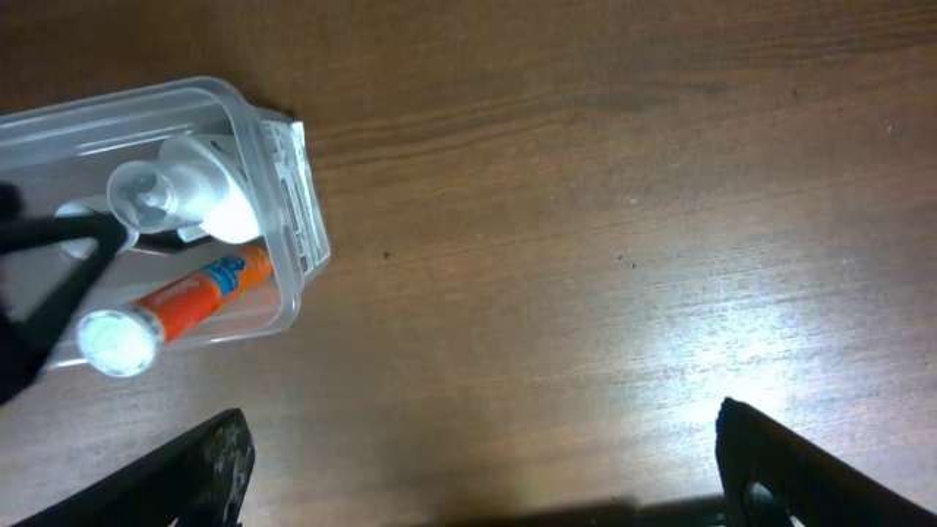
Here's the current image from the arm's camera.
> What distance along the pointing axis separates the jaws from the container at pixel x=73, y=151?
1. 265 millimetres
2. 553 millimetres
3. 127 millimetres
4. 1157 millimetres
1
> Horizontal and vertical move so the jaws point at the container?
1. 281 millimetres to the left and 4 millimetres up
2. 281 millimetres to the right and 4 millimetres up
1
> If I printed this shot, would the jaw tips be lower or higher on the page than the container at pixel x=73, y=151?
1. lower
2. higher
1
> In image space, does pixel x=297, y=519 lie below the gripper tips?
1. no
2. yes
2
